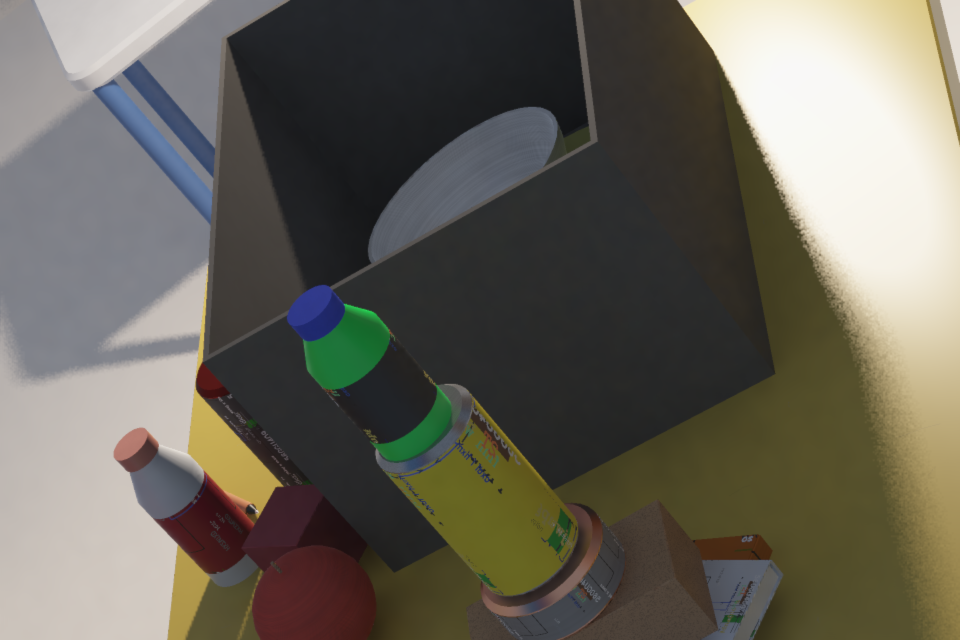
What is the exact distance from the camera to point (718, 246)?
199.7 cm

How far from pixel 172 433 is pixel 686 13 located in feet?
5.34

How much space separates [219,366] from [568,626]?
0.33 m

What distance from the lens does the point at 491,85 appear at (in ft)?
7.52

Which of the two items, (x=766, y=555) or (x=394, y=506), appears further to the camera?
(x=394, y=506)

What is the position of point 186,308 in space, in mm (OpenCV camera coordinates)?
(-385, -15, 3957)

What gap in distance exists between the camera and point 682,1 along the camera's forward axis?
3.77m

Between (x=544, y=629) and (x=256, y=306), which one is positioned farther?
(x=256, y=306)

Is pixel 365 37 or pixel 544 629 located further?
pixel 365 37

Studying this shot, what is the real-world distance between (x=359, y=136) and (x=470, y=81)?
0.321 feet

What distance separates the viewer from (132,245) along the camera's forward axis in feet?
13.68

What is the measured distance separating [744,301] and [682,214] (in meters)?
0.08

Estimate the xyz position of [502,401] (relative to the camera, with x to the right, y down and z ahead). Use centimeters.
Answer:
(1.5, 5.3, 197.1)

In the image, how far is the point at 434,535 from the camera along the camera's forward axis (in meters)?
2.04

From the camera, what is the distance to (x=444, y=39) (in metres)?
2.27

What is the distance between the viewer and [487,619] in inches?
71.72

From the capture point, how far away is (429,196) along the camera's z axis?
2263mm

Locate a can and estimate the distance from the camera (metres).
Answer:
(487, 501), 1.711 metres
